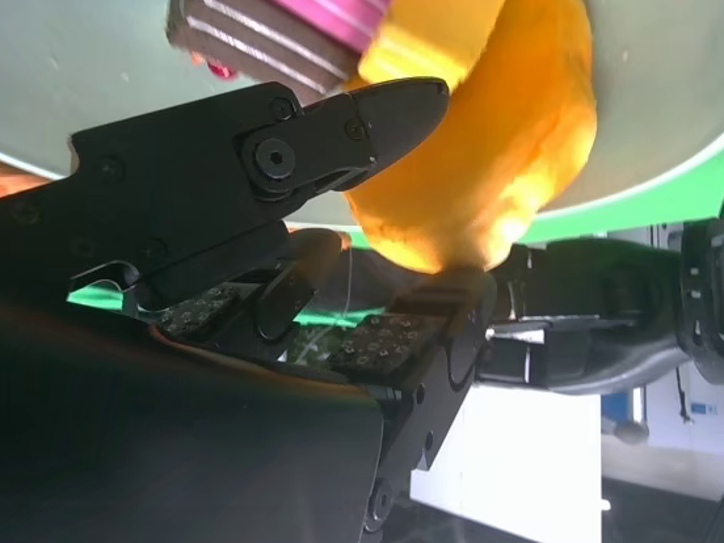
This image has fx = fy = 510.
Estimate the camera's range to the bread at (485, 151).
14.3 centimetres.
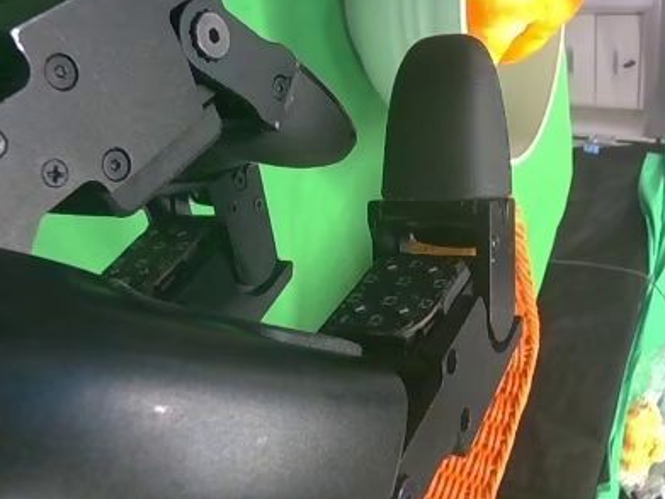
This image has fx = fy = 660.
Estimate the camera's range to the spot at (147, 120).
11.1 centimetres.
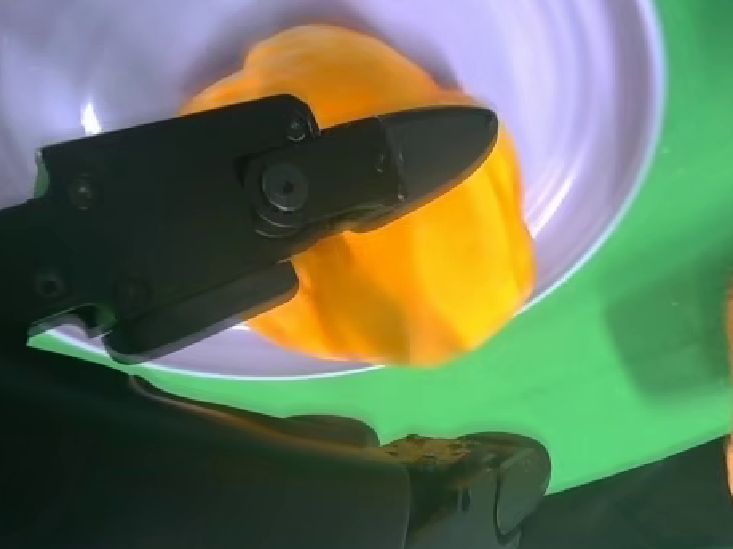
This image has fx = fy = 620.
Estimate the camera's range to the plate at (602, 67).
16.1 centimetres.
